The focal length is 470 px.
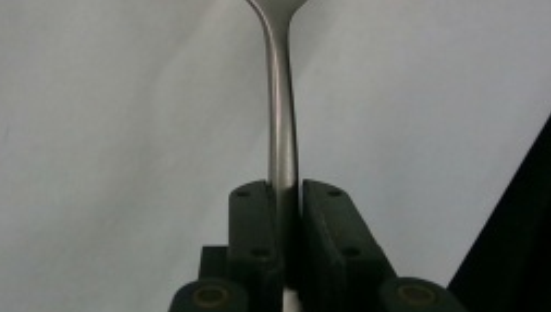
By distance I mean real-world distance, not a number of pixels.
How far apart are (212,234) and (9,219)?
0.196 feet

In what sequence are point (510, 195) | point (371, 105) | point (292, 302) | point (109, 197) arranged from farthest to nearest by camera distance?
point (510, 195), point (371, 105), point (109, 197), point (292, 302)

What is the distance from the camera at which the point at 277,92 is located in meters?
0.097

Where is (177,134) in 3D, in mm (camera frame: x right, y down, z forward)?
(-31, -7, 146)

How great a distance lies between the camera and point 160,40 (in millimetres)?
147

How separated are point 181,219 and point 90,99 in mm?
46

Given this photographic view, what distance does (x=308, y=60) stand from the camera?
6.25 inches

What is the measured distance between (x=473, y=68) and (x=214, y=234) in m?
0.108

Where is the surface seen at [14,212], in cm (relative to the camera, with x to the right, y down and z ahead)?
(-7.7, 1.7, 13.3)

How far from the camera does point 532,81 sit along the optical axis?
0.179 metres

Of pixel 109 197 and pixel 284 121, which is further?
pixel 109 197

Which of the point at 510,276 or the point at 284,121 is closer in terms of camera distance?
the point at 284,121

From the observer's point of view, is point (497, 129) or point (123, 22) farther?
point (497, 129)

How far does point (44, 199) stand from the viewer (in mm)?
135

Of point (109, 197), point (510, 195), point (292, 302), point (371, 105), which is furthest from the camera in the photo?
point (510, 195)

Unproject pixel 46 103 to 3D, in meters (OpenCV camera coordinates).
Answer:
(-0.068, -0.016, 0.138)

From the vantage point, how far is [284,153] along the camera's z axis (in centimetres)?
9.5

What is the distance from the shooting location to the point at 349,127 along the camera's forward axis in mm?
161

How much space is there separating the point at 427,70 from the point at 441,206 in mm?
47

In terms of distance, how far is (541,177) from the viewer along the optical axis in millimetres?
210

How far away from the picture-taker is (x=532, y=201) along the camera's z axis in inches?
8.35

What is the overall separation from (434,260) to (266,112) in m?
0.077

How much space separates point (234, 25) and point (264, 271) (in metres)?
0.104
